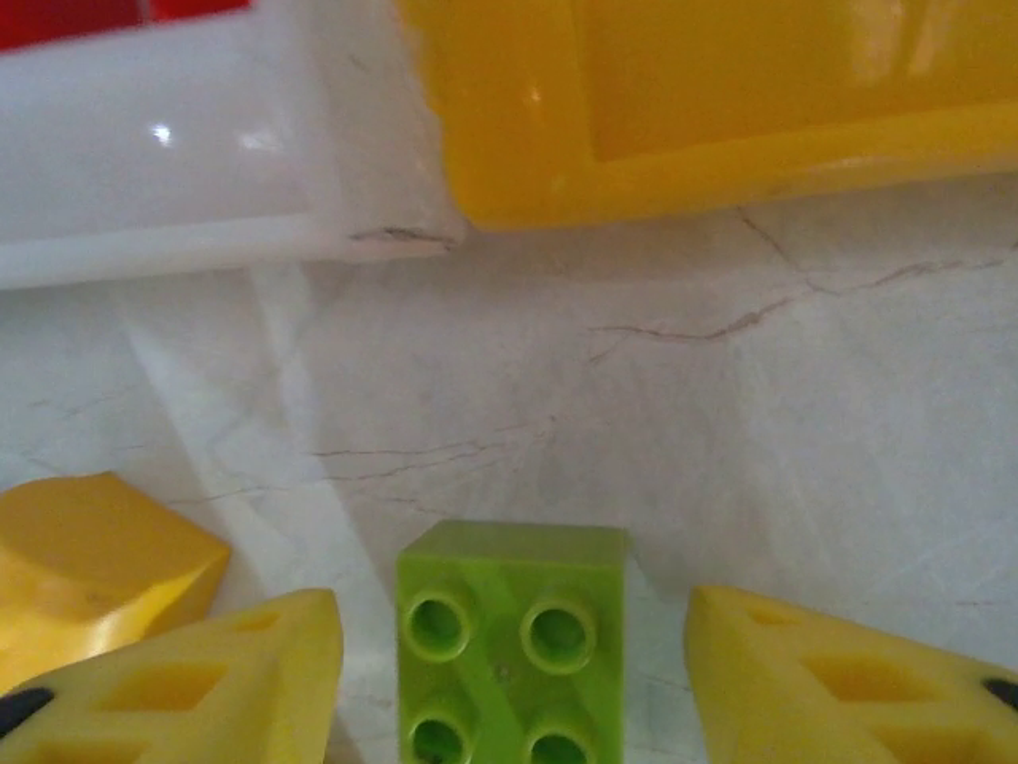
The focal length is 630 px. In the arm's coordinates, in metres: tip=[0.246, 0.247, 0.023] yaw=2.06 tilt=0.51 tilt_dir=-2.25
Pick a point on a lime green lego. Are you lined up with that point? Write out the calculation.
Lime green lego: pixel (509, 615)
Going straight down, the gripper lands at: (511, 620)
Error right in the image: about 0.003 m
Error up in the image: about 0.005 m
Image right, in the arm's axes = (cos(yaw), sin(yaw)) = (cos(2.06), sin(2.06)) = (-0.470, 0.883)
Image up, in the arm's axes = (-sin(yaw), cos(yaw)) = (-0.883, -0.470)
Move = error right * image right + error up * image up = 0.003 * (-0.470, 0.883) + 0.005 * (-0.883, -0.470) = (-0.006, 0.000) m
Goal = tip + move = (0.246, 0.247) + (-0.006, 0.000) = (0.240, 0.247) m
Length of the move = sqrt((-0.006)^2 + 0.000^2) = 0.006 m
Lined up (within 0.02 m)? 0.006 < 0.02, so yes
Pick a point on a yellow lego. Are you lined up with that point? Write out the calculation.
Yellow lego: pixel (96, 557)
Going straight down, the gripper lands at: (511, 620)
Error right in the image: about -0.067 m
Error up in the image: about 0.008 m
Image right, in the arm's axes = (cos(yaw), sin(yaw)) = (cos(2.06), sin(2.06)) = (-0.470, 0.883)
Image up, in the arm's axes = (-sin(yaw), cos(yaw)) = (-0.883, -0.470)
Move = error right * image right + error up * image up = -0.067 * (-0.470, 0.883) + 0.008 * (-0.883, -0.470) = (0.024, -0.063) m
Goal = tip + move = (0.246, 0.247) + (0.024, -0.063) = (0.270, 0.184) m
Length of the move = sqrt(0.024^2 + (-0.063)^2) = 0.067 m
Lined up (within 0.02 m)? 0.067 >= 0.02, so no
